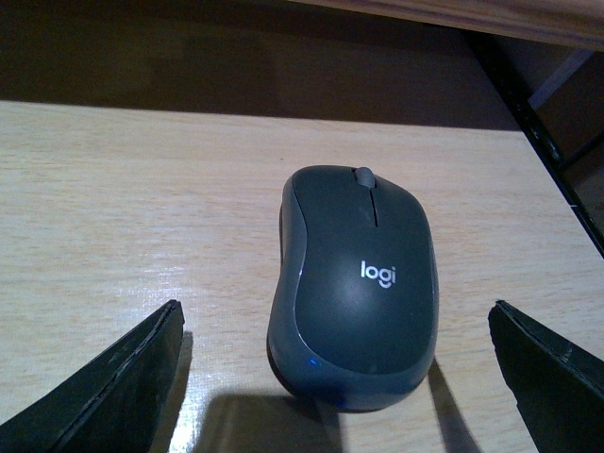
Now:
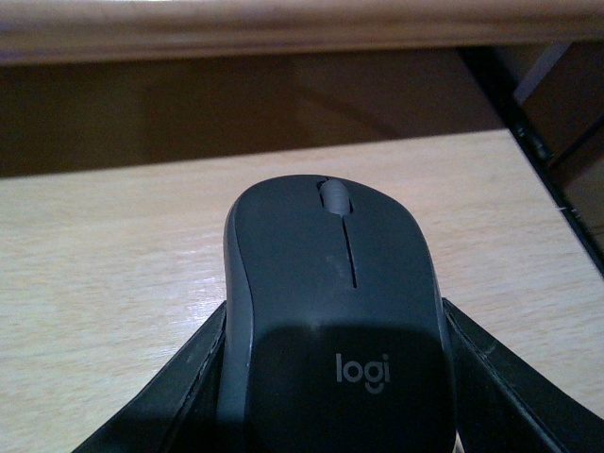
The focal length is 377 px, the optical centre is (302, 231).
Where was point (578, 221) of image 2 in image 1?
[589, 218]
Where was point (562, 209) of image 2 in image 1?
[573, 206]
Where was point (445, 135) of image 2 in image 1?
[468, 128]
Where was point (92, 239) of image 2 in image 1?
[122, 173]
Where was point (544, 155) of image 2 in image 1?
[557, 157]
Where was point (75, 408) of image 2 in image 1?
[103, 338]
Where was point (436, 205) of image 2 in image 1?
[462, 187]
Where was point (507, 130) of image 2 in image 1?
[522, 133]
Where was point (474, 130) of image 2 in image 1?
[493, 127]
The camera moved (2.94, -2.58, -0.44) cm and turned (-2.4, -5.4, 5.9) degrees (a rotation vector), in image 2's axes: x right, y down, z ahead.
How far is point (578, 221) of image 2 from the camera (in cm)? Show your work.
Match in image 1: (589, 218)
Lens distortion: small
Corrected for the turn = (589, 218) rotated by (2.4, 5.4, -5.9) degrees = (647, 166)
Shift in x = 647 − 578 = 69 px
Pixels from centre = 647 − 302 = 345 px
Depth = (focal length × move right − pixels from centre × move ahead) ÷ shift = (377 × 2.94 − 345 × (-0.44)) ÷ 69 = (1108.38 − (-151.8)) ÷ 69 = 1260.18 ÷ 69 = 18.3 cm
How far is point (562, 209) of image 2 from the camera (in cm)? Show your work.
Match in image 1: (573, 206)
Lens distortion: small
Corrected for the turn = (573, 206) rotated by (2.4, 5.4, -5.9) degrees = (627, 156)
Shift in x = 627 − 562 = 65 px
Pixels from centre = 627 − 302 = 325 px
Depth = (focal length × move right − pixels from centre × move ahead) ÷ shift = (377 × 2.94 − 325 × (-0.44)) ÷ 65 = (1108.38 − (-143)) ÷ 65 = 1251.38 ÷ 65 = 19.3 cm
